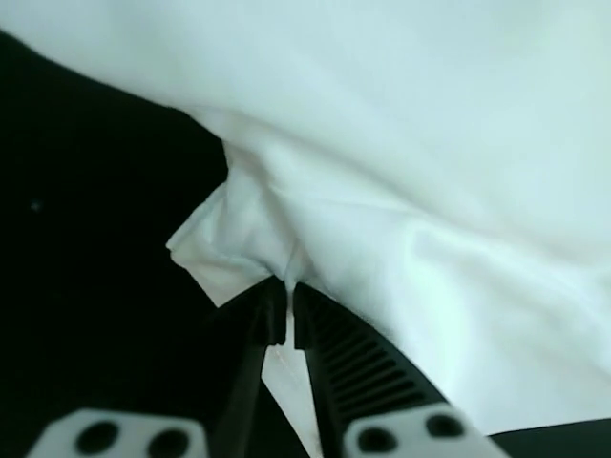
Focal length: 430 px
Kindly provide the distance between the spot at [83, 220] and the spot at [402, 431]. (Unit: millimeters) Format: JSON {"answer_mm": 101}
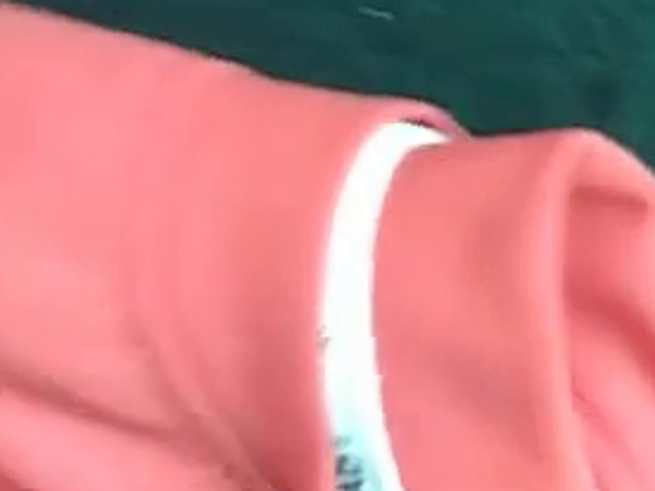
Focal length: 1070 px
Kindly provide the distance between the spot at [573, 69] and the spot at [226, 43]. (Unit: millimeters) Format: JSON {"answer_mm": 43}
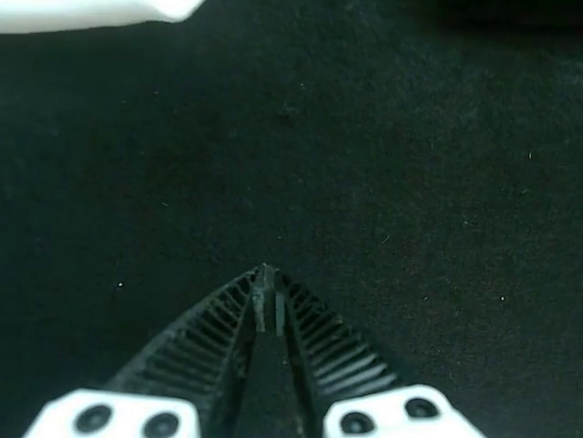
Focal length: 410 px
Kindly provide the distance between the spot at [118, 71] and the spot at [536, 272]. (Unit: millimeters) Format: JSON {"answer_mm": 199}
